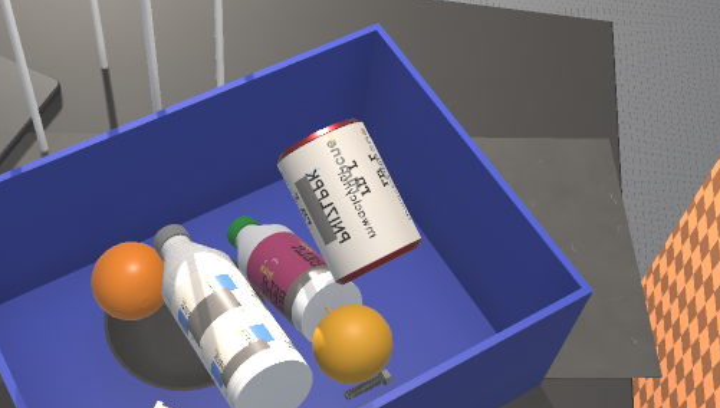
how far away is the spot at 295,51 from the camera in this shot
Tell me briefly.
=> I'd say 1120 millimeters.
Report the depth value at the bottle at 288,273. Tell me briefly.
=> About 849 millimeters.
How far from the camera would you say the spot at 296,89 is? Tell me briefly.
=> Around 920 millimeters.
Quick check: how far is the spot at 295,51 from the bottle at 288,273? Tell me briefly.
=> roughly 347 millimeters
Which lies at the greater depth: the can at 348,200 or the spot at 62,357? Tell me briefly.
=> Looks like the spot at 62,357.
